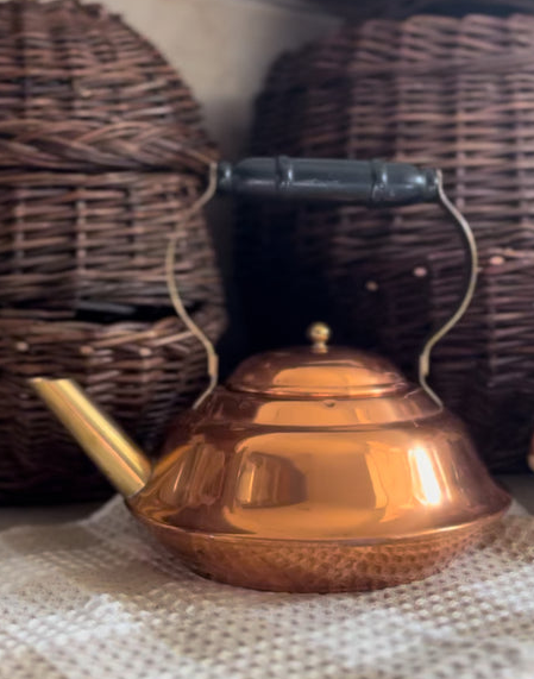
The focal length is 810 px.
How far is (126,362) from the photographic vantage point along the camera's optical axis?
0.59 m

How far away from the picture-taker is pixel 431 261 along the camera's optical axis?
0.63 metres

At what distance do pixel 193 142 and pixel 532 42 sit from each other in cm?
28

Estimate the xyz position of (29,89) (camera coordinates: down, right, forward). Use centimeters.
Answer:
(-18, -17, 58)

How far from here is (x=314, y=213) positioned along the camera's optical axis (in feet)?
2.30

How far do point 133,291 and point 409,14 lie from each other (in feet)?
1.12

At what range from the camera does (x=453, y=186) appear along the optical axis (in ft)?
2.07

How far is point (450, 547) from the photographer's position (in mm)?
454

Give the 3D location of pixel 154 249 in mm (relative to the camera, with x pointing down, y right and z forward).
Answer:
(-68, -85, 607)

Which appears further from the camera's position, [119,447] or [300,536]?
[119,447]

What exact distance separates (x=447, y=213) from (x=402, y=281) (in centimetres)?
9

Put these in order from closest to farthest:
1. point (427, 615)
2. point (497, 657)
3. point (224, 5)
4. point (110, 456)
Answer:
1. point (497, 657)
2. point (427, 615)
3. point (110, 456)
4. point (224, 5)

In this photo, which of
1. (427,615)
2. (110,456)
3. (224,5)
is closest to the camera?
(427,615)

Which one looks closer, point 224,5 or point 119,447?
point 119,447

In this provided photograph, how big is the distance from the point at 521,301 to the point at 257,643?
35cm

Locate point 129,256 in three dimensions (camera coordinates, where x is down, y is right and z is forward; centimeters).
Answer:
(-6, -10, 60)

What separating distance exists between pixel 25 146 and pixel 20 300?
0.11m

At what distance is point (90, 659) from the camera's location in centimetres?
38

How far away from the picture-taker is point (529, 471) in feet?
2.42

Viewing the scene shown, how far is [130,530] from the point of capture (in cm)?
57

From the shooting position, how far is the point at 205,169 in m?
0.64

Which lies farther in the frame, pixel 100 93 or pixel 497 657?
pixel 100 93

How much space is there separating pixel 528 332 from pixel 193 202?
28 centimetres
